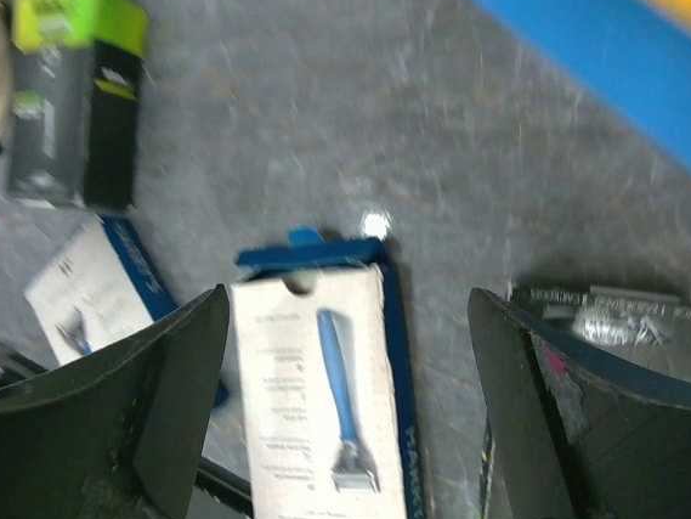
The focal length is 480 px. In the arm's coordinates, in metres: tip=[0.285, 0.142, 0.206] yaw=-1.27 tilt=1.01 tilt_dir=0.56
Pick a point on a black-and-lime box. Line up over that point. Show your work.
Black-and-lime box: at (79, 35)
Going straight down, the gripper lands at: (454, 289)
Error right in the picture: about -0.287 m
Error up in the picture: about 0.208 m
Picture right, in the arm's axes = (cos(yaw), sin(yaw)) = (cos(-1.27), sin(-1.27)) = (0.296, -0.955)
Picture up, in the arm's axes = (-sin(yaw), cos(yaw)) = (0.955, 0.296)
Move = error right * picture right + error up * picture up = -0.287 * (0.296, -0.955) + 0.208 * (0.955, 0.296) = (0.114, 0.336) m
New position = tip + move = (0.285, 0.142) + (0.114, 0.336) = (0.399, 0.478) m
Distance to move = sqrt(0.114^2 + 0.336^2) = 0.355 m
Lined up before the move (within 0.02 m)? 0.355 >= 0.02, so no
